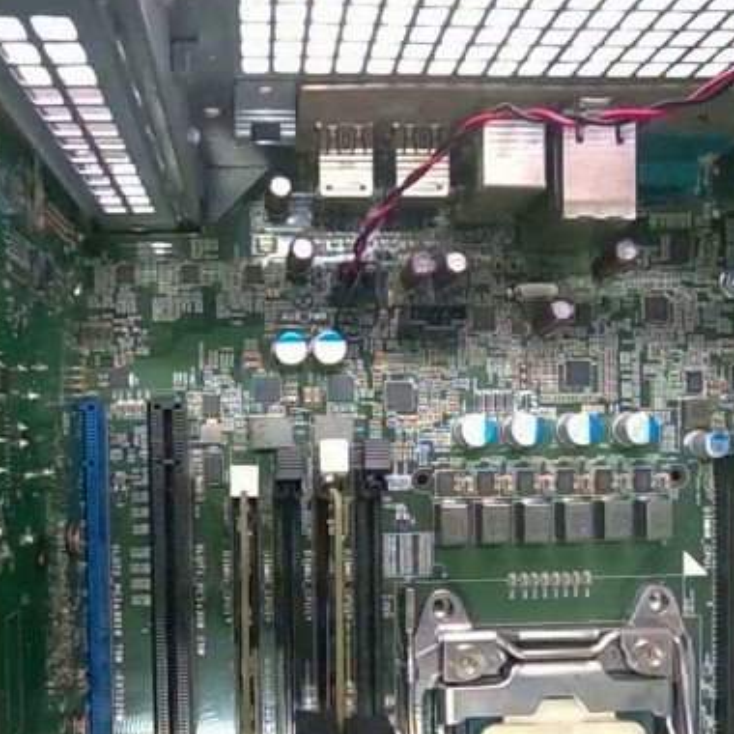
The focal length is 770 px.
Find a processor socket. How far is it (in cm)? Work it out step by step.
Pixel: (559, 733)
Opposite edges: (408, 724), (696, 719)
Apparent span = √((696 − 408)² + (724 − 719)²) = 288 px
Physical span ≈ 7.3 cm
Depth = focal length × physical span ÷ apparent span = 770 × 7.3 ÷ 288 = 19.5 cm
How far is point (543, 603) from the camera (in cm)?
19.6
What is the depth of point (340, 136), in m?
0.17
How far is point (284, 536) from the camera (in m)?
0.19
